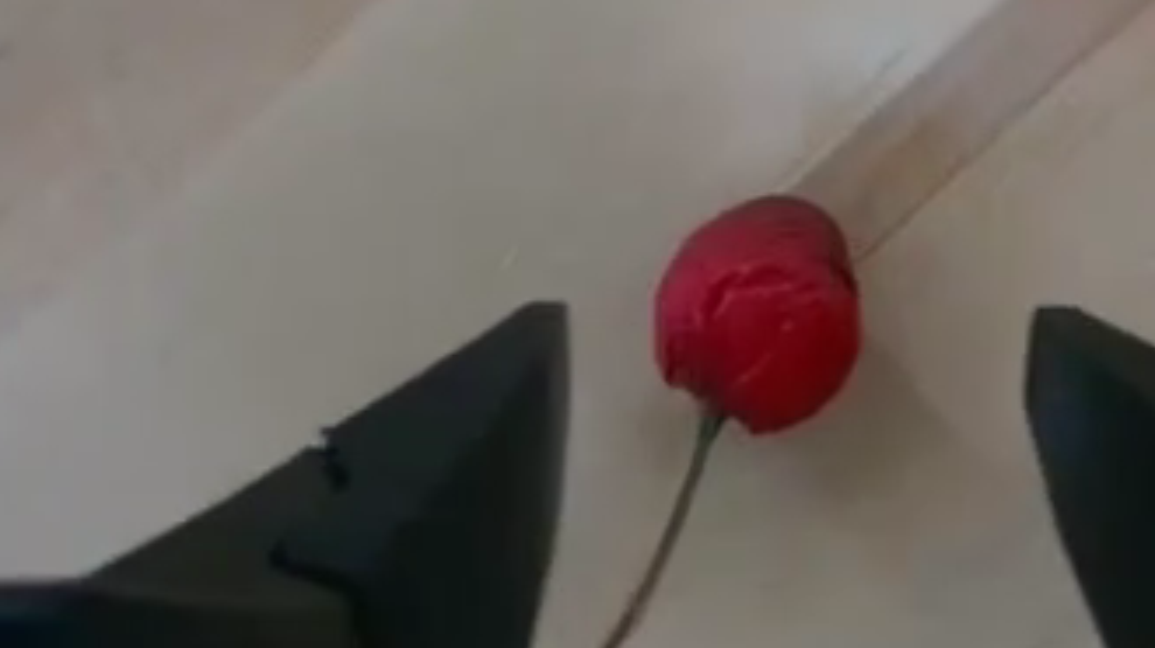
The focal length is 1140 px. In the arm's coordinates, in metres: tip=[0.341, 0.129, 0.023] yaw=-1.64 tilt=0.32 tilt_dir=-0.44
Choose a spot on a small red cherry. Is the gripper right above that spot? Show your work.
Small red cherry: at (757, 316)
Going straight down, the gripper lands at: (803, 356)
Error right in the picture ≈ -0.004 m
Error up in the picture ≈ 0.005 m
Picture right, in the arm's axes = (cos(yaw), sin(yaw)) = (cos(-1.64), sin(-1.64)) = (-0.069, -0.998)
Picture up, in the arm's axes = (-sin(yaw), cos(yaw)) = (0.998, -0.069)
Move = error right × picture right + error up × picture up = -0.004 × (-0.069, -0.998) + 0.005 × (0.998, -0.069) = (0.005, 0.004) m
Goal = tip + move = (0.341, 0.129) + (0.005, 0.004) = (0.346, 0.133) m
Distance to move = √(0.005² + 0.004²) = 0.006 m
Lined up (within 0.02 m)? 0.006 < 0.02, so yes
